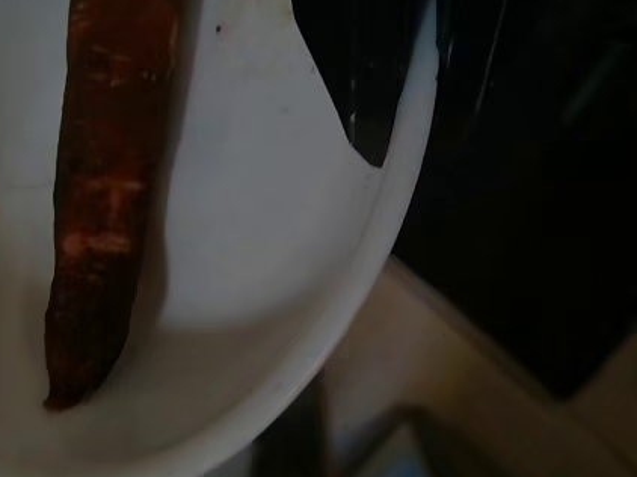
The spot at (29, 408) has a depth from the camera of 14.0 cm.
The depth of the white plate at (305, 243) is 12.2 cm.
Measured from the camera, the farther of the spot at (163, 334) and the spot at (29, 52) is the spot at (29, 52).
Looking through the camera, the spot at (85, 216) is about 13.9 cm away.
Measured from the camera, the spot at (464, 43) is 7.3 cm away.
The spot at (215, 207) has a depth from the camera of 14.0 cm.
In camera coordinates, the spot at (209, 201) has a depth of 14.1 cm.
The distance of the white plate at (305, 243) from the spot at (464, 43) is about 5.8 cm.
